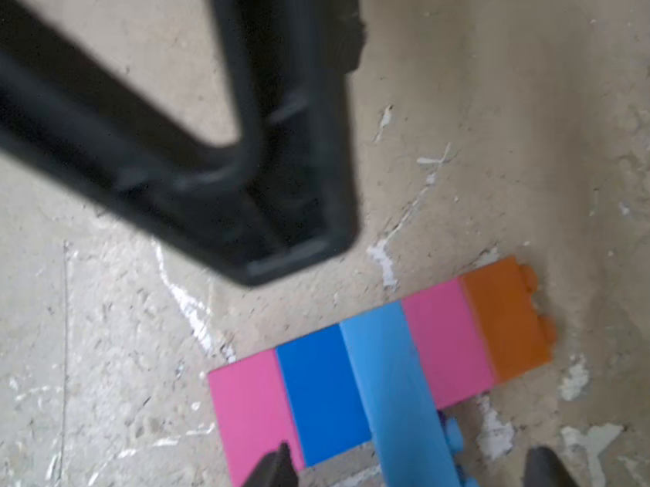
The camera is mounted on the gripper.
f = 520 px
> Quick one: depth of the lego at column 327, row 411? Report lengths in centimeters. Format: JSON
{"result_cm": 14.6}
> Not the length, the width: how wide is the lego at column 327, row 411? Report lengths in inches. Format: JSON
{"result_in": 0.7}
